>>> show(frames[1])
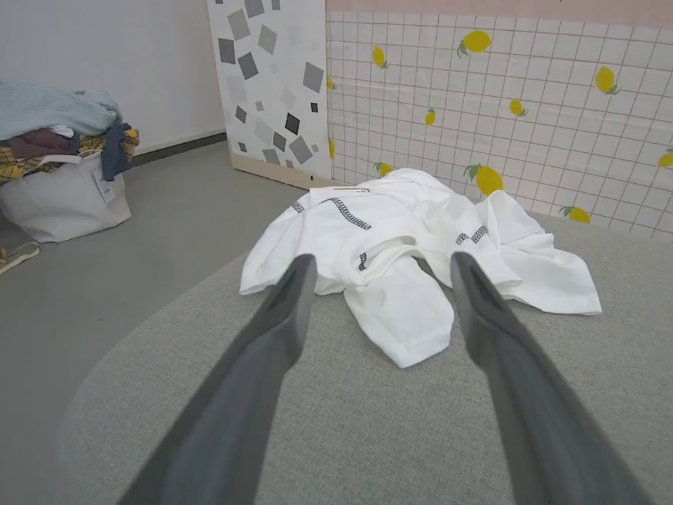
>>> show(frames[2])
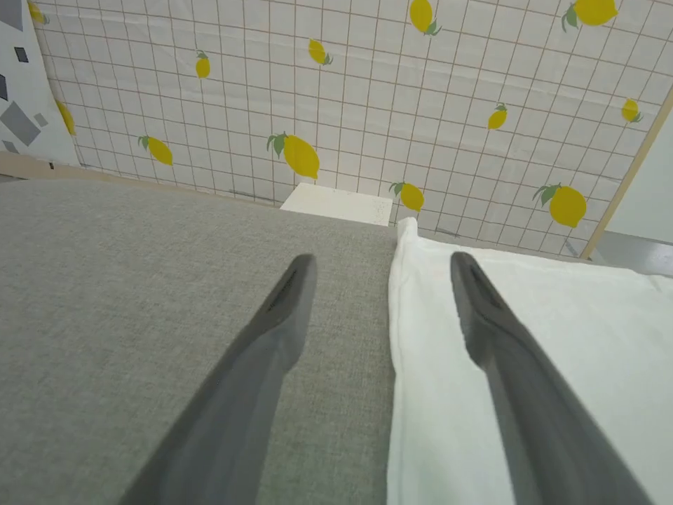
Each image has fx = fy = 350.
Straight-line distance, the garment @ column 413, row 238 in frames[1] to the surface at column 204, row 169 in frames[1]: 159.8 centimeters.
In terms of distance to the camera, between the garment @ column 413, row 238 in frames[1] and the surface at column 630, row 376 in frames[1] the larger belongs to the garment @ column 413, row 238 in frames[1].
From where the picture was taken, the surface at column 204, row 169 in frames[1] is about 171.4 centimeters away.
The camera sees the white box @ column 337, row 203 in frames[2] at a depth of 74.3 centimeters.
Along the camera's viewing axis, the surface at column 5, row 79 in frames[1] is 124.9 centimeters out.
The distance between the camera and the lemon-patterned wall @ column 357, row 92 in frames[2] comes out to 66.3 centimeters.
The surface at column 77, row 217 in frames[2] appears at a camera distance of 25.4 centimeters.
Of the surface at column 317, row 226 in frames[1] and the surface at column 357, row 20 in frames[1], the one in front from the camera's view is the surface at column 317, row 226 in frames[1].
